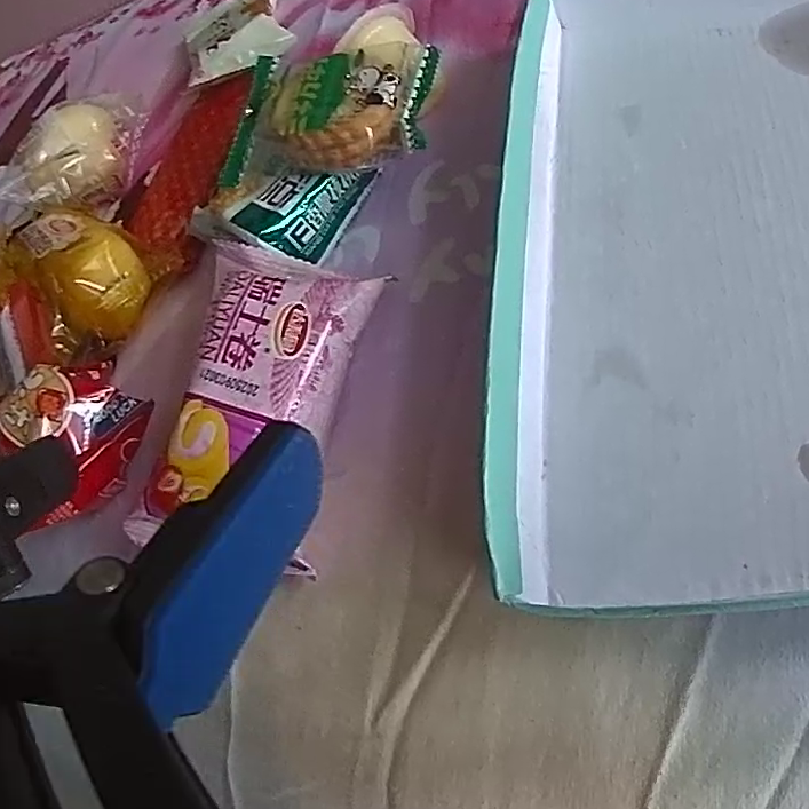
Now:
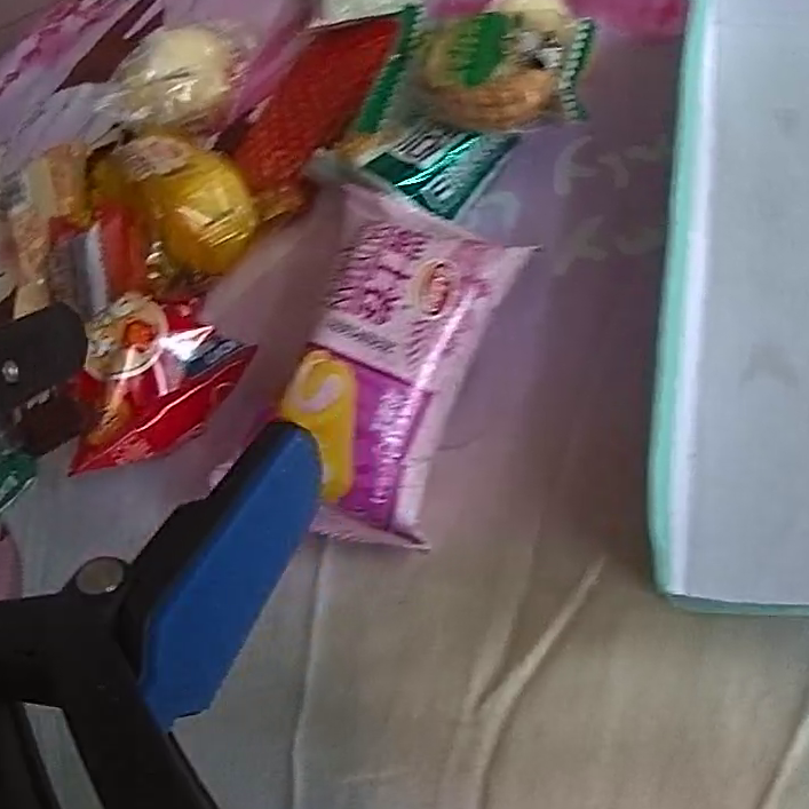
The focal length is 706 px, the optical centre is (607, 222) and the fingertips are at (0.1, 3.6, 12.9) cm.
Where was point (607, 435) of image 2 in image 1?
[465, 452]
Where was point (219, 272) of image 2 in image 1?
[122, 336]
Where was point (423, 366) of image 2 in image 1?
[286, 405]
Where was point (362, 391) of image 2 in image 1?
[232, 434]
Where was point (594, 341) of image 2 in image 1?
[449, 362]
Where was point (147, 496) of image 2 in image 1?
[81, 548]
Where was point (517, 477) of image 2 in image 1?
[389, 500]
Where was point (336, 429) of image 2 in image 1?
[213, 471]
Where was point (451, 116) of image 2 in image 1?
[302, 161]
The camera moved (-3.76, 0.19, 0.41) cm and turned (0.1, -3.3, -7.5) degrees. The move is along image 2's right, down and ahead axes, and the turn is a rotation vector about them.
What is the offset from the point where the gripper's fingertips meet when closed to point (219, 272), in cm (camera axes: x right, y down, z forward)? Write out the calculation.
Same point in image 1: (122, 336)
Lens distortion: too large to triangulate
Estimated depth ≈ 22.9 cm
Right of the camera ≈ -14.2 cm
Down from the camera ≈ 1.8 cm
Offset = (right, down, depth) - fingertips = (-14.2, 1.8, 22.9) - (0.1, 3.6, 12.9) = (-14.3, -1.8, 10.0) cm
Between the fingers? no
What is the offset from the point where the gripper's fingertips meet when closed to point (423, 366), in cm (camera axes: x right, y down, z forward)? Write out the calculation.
Same point in image 1: (286, 405)
Lens distortion: too large to triangulate
Estimated depth ≈ 18.1 cm
Right of the camera ≈ -4.9 cm
Down from the camera ≈ 3.8 cm
Offset = (right, down, depth) - fingertips = (-4.9, 3.8, 18.1) - (0.1, 3.6, 12.9) = (-5.0, 0.2, 5.2) cm
Between the fingers? no
